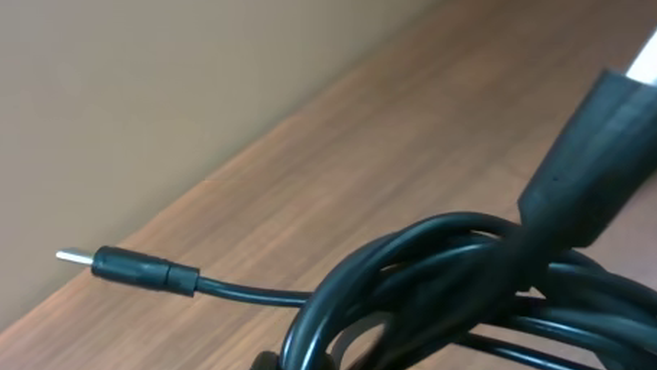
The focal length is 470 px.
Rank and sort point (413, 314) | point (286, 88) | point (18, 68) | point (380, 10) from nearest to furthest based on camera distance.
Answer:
point (413, 314), point (18, 68), point (286, 88), point (380, 10)

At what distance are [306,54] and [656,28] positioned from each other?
17.06 inches

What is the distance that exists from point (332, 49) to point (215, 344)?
17.96 inches

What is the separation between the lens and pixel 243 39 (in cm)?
60.4

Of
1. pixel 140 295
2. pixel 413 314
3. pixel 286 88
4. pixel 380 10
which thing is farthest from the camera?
pixel 380 10

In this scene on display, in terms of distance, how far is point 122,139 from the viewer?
1.803 ft

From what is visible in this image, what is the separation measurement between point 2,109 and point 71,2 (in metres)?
0.13

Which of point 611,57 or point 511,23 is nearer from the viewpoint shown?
point 611,57

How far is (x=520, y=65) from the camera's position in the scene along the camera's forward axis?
616 millimetres

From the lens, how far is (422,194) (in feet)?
1.66

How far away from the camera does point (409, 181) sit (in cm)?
52.5

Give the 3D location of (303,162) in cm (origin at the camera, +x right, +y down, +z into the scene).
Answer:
(-3.2, -2.8, 59.5)

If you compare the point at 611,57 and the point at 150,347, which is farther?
the point at 611,57

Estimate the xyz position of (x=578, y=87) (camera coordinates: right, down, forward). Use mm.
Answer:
(285, -111, 558)

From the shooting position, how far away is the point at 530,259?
101 millimetres

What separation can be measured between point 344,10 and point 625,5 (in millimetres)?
369

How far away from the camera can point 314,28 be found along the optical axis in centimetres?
66.8

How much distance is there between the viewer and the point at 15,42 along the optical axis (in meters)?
0.44

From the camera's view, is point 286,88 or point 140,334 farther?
point 286,88

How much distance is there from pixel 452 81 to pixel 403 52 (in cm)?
11.2

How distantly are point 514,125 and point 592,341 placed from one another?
47.3 centimetres

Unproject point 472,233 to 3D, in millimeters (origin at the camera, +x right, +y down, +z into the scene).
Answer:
(32, 11, 105)

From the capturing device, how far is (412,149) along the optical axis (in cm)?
55.9
